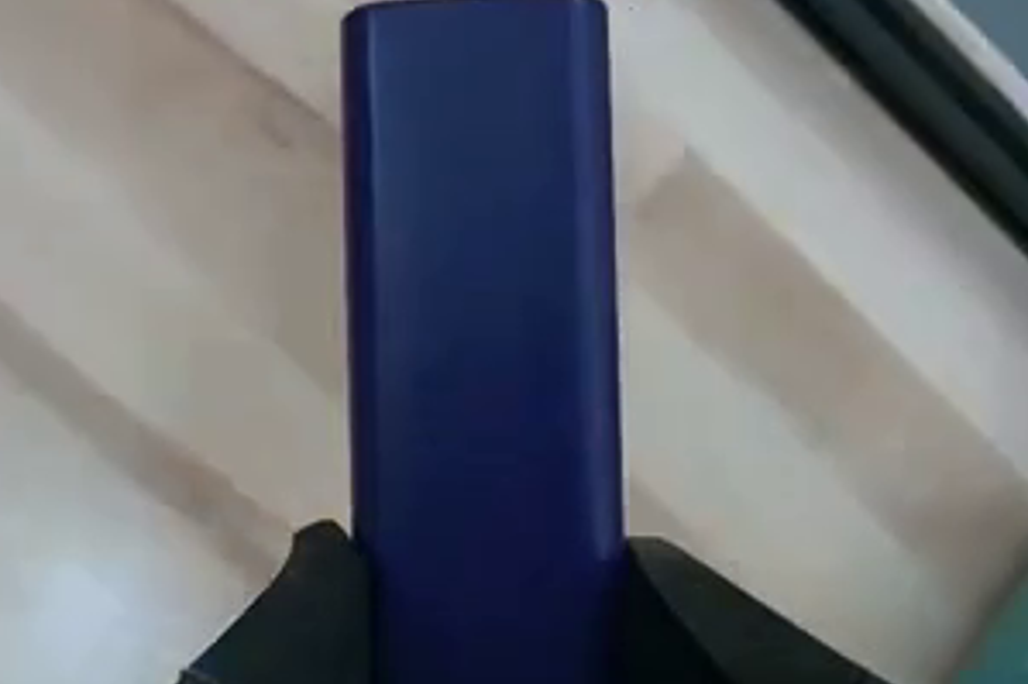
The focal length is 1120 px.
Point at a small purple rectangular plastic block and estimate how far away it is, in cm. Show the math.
Position in the image: (472, 70)
Edges: (351, 421), (616, 414)
Span in pixels = √((616 − 351)² + (421 − 414)²) = 265 px
Actual span ≈ 2.4 cm
Distance = focal length × actual span ÷ span in pixels = 1120 × 2.4 ÷ 265 = 10.1 cm
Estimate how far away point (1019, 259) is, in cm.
35.5
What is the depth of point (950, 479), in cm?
35.1
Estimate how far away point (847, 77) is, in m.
0.350
